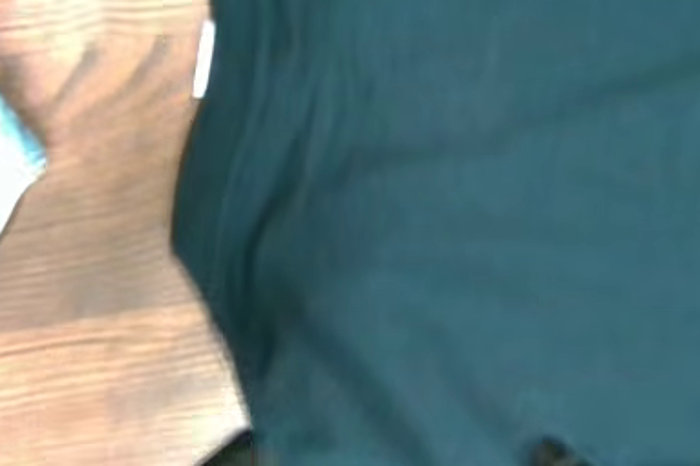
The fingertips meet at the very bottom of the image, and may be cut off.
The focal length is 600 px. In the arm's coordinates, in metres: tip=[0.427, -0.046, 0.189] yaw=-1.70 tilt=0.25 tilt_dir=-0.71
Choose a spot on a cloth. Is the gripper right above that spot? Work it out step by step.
Cloth: pixel (576, 216)
Spot straight below the gripper: (341, 218)
Gap right in the picture ≈ 0.118 m
Gap up in the picture ≈ -0.002 m
Picture right, in the arm's axes = (cos(yaw), sin(yaw)) = (cos(-1.70), sin(-1.70)) = (-0.129, -0.992)
Picture up, in the arm's axes = (-sin(yaw), cos(yaw)) = (0.992, -0.129)
Move = gap right × picture right + gap up × picture up = 0.118 × (-0.129, -0.992) + (-0.002) × (0.992, -0.129) = (-0.017, -0.117) m
New position = tip + move = (0.427, -0.046) + (-0.017, -0.117) = (0.410, -0.163) m
Length of the move = √((-0.017)² + (-0.117)²) = 0.118 m
Lined up (within 0.02 m)? 0.118 ≥ 0.02, so no
